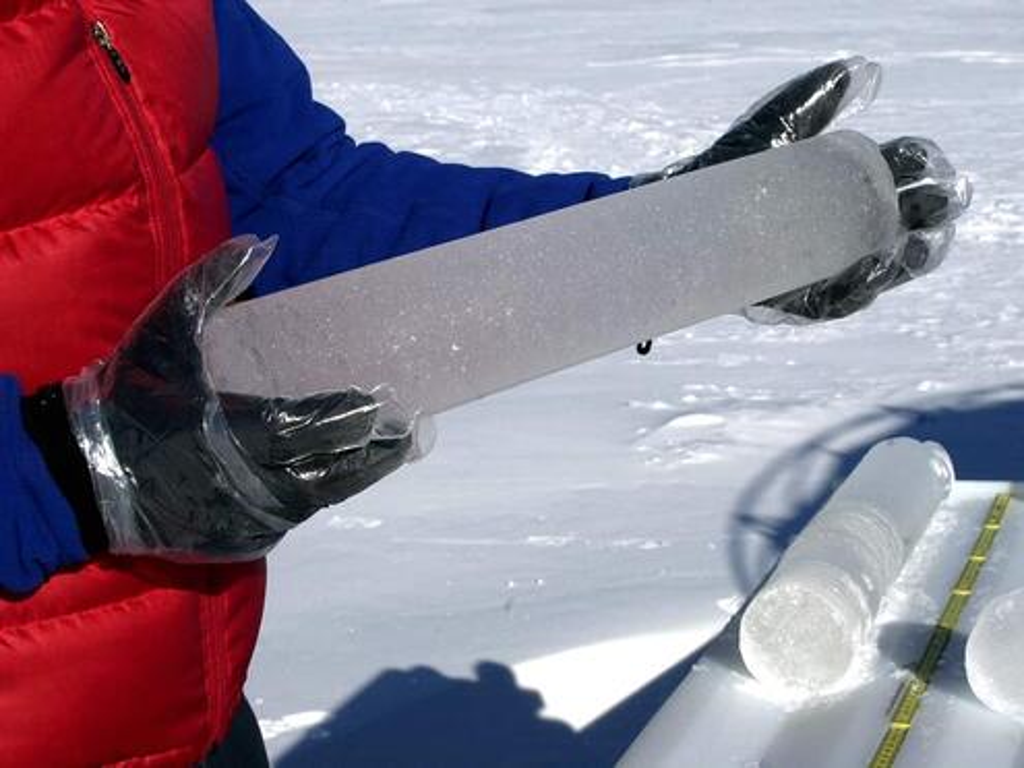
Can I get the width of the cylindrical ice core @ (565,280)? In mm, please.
About 88 millimeters across.

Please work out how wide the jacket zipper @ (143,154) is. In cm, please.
1.4 centimeters

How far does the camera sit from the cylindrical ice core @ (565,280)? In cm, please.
I'd estimate 171.7 centimeters.

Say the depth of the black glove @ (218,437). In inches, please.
The camera is 58.3 inches from the black glove @ (218,437).

